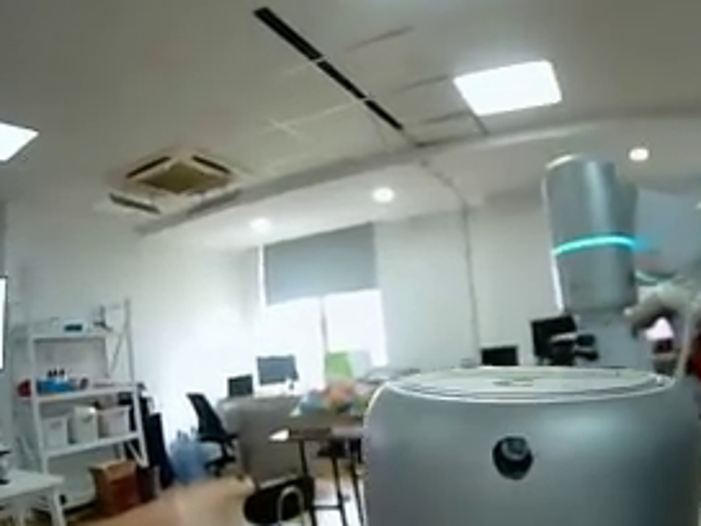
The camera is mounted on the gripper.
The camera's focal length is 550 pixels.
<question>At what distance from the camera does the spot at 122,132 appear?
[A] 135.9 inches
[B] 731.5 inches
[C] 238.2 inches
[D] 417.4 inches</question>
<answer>A</answer>
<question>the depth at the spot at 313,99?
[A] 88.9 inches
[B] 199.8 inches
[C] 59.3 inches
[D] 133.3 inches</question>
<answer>D</answer>
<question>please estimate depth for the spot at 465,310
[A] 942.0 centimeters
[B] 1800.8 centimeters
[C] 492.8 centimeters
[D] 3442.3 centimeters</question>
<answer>C</answer>
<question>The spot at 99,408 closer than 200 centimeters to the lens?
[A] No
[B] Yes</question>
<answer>A</answer>
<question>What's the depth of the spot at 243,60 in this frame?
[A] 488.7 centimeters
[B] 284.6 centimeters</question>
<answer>B</answer>
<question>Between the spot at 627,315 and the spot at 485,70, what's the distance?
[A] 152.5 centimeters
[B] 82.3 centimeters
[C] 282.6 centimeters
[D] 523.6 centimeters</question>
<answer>C</answer>
